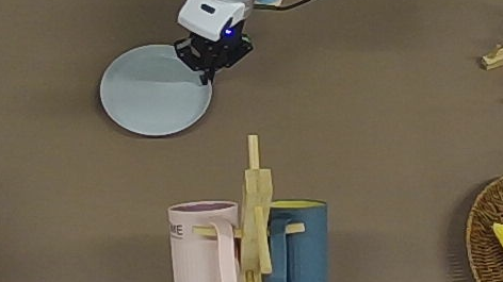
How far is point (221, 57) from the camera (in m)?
1.048
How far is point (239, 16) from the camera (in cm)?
93.7
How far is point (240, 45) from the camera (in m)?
1.056
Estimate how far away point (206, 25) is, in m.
0.903
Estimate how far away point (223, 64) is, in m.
1.072
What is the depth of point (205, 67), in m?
1.064
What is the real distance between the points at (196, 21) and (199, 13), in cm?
1.4
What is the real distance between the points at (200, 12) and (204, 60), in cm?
14.2
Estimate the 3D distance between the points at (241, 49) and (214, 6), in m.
0.155
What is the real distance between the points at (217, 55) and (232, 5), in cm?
14.5
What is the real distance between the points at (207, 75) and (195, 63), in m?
0.044
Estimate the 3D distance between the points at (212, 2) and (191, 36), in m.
0.115
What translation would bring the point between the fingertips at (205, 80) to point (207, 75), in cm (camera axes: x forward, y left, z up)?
-2.6, -0.4, 0.8
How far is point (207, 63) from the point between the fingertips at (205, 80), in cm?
6.8
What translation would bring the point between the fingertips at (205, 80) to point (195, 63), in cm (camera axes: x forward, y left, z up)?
-6.3, 1.4, 2.5
